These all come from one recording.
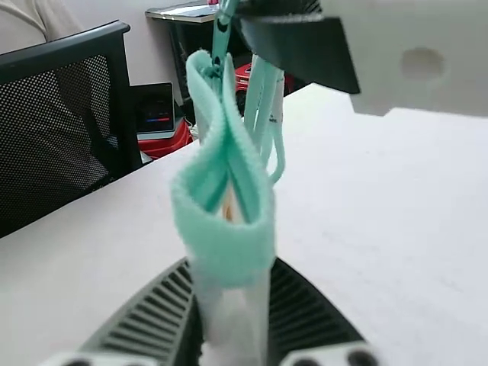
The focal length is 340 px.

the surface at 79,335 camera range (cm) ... 28.0
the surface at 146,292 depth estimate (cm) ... 10.0
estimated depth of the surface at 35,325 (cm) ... 29.2
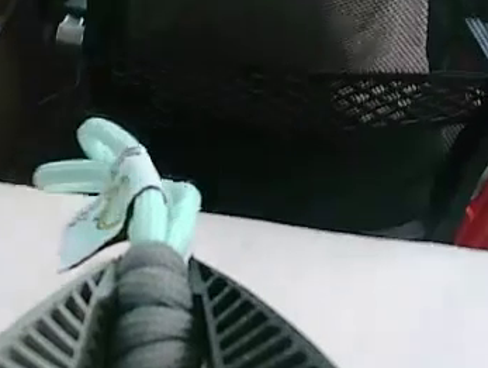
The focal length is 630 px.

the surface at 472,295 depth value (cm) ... 41.4
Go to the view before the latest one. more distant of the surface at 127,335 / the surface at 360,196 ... surface at 360,196
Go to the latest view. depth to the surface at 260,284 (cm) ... 39.1
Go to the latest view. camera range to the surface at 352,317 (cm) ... 38.7
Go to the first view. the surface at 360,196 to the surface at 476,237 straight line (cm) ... 11.1
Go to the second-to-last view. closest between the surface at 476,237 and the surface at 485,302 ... surface at 485,302
